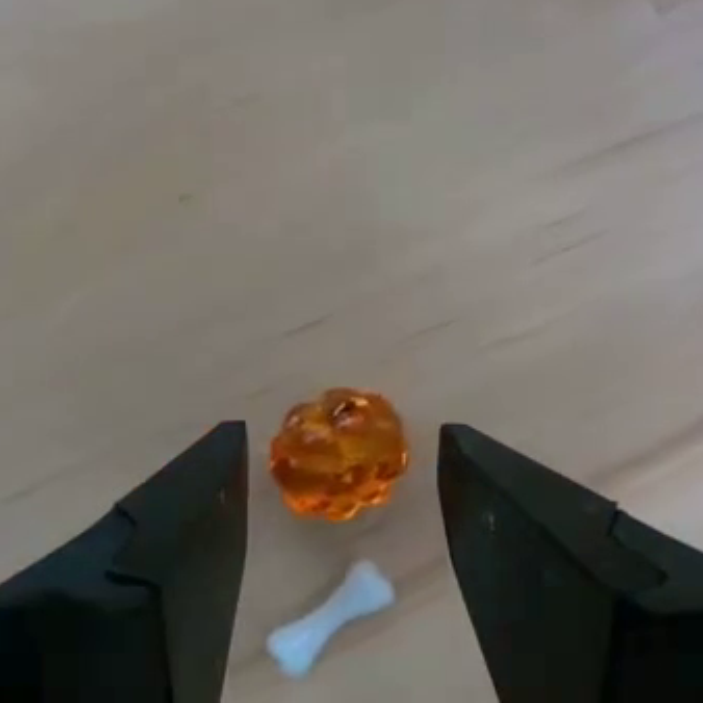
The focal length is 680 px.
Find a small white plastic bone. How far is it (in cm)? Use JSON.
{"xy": [327, 618], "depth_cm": 12.8}
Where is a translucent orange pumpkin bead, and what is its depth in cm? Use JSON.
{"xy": [337, 454], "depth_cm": 10.7}
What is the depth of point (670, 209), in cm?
12.0
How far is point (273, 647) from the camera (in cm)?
12.7
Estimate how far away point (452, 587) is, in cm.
13.1
